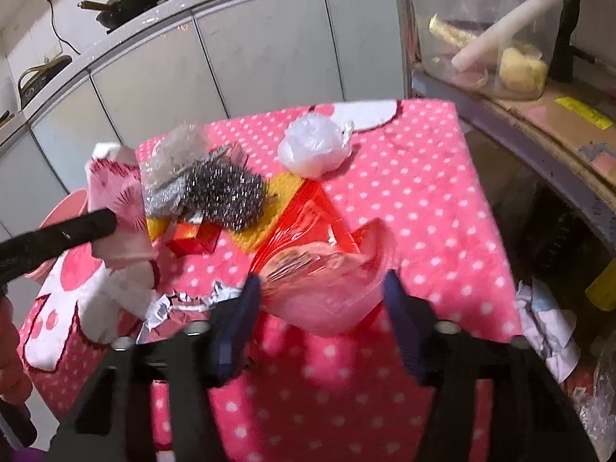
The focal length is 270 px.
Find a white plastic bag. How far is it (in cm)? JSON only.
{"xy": [312, 148], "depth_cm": 21.7}
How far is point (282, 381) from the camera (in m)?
0.124
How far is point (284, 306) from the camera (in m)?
0.118
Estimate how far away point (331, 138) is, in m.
0.220
